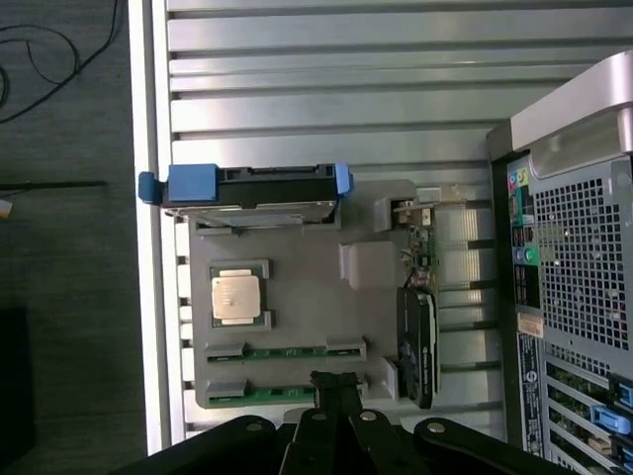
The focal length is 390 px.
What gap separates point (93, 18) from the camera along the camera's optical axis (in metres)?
1.24

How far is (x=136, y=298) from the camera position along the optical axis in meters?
1.20

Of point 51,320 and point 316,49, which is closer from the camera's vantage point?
point 316,49

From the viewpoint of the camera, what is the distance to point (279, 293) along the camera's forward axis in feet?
1.20

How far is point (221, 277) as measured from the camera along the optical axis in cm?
35.3

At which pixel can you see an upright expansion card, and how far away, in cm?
(417, 335), 29.9 cm

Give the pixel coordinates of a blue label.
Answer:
[193,183]

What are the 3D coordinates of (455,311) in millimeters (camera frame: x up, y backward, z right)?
(-68, -381, 137)

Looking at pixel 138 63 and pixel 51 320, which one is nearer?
pixel 138 63

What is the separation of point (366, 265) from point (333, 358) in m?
0.14

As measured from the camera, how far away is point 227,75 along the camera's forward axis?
38.0 cm

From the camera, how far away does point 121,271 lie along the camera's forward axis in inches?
47.20

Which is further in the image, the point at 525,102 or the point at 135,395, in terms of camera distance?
the point at 135,395

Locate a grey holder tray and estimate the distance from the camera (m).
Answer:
(306, 296), 0.367 m

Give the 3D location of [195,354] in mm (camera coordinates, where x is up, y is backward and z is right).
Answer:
(-106, -365, -113)

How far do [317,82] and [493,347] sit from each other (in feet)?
1.02

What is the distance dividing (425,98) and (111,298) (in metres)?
1.14

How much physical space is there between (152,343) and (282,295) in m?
0.13

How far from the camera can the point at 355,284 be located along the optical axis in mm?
234

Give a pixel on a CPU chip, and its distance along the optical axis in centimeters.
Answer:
(238, 296), 35.2 centimeters

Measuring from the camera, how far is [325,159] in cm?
37.9
